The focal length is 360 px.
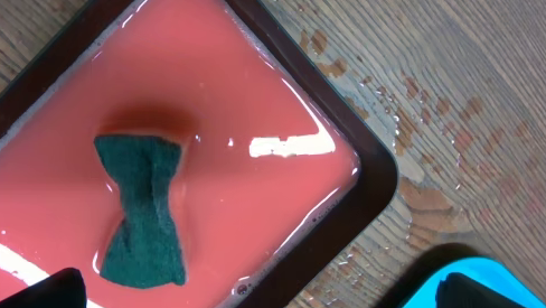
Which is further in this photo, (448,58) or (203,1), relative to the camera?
(448,58)

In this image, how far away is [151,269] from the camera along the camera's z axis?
204 millimetres

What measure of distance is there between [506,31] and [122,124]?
10.42 inches

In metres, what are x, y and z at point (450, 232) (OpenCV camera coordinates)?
(0.137, 0.061, 0.283)

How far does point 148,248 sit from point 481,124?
0.245 meters

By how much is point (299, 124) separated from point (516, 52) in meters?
0.170

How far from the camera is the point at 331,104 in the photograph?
22.4 cm

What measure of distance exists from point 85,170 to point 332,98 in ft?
0.499

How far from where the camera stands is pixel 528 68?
0.269m

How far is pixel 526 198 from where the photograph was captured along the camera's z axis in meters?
0.293

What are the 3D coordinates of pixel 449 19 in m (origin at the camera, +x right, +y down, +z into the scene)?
(0.118, -0.090, 0.247)

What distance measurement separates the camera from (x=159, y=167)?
0.193m

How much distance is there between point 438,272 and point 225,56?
0.703 feet

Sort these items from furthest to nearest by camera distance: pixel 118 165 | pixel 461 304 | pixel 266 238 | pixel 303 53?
pixel 266 238 → pixel 303 53 → pixel 118 165 → pixel 461 304

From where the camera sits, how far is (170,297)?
0.776ft

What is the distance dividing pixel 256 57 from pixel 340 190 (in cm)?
10.3

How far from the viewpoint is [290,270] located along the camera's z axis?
0.770ft

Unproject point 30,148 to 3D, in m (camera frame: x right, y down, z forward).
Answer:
(-0.136, -0.003, 0.199)

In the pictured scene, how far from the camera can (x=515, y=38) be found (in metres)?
0.261

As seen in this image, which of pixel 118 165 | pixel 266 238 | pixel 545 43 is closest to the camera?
pixel 118 165

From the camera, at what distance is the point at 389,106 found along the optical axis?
250 mm

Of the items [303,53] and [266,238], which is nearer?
[303,53]

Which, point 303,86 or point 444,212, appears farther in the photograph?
point 444,212
